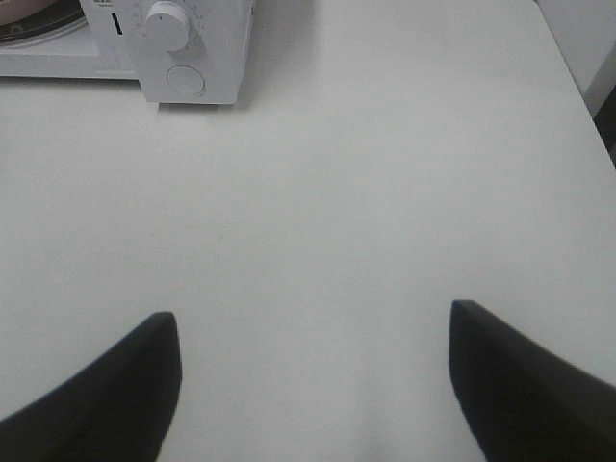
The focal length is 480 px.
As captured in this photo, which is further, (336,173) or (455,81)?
(455,81)

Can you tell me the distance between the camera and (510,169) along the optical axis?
1.470ft

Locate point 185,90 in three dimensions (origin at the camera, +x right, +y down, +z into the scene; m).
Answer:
(-0.120, -0.119, 0.471)

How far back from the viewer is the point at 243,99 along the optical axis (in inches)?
20.02

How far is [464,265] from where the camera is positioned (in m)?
0.389

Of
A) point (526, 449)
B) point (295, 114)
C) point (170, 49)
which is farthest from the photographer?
point (295, 114)

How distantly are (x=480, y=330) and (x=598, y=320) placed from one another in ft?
1.049

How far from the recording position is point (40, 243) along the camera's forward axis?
1.325 feet

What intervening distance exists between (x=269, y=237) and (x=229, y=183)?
0.071m

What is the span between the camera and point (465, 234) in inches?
16.00

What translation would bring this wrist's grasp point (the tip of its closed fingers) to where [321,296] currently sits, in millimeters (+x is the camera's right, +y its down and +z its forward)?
(10, 33, 252)

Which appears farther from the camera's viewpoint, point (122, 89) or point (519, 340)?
point (122, 89)

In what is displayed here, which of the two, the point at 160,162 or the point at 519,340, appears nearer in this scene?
the point at 519,340

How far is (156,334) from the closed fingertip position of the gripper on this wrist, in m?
0.037

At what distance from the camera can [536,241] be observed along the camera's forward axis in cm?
40.3

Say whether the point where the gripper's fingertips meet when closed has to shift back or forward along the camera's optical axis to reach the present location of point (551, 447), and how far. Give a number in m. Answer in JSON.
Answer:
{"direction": "back", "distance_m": 0.044}

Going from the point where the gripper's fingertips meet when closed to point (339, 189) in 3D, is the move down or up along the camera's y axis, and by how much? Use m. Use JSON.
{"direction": "up", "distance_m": 0.053}

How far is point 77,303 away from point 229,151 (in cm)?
18.8

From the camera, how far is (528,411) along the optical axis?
0.084 metres

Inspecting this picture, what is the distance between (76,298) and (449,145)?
0.354m

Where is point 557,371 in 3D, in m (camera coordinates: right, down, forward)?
(0.044, 0.028, 0.085)

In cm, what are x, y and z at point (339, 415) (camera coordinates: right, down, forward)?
(2.1, 13.4, 32.0)

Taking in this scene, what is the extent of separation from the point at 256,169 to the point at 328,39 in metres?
0.212

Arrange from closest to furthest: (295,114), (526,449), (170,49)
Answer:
1. (526,449)
2. (170,49)
3. (295,114)

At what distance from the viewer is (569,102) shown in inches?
19.70

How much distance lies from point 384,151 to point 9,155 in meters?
0.357

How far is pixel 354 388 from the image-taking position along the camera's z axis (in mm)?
331
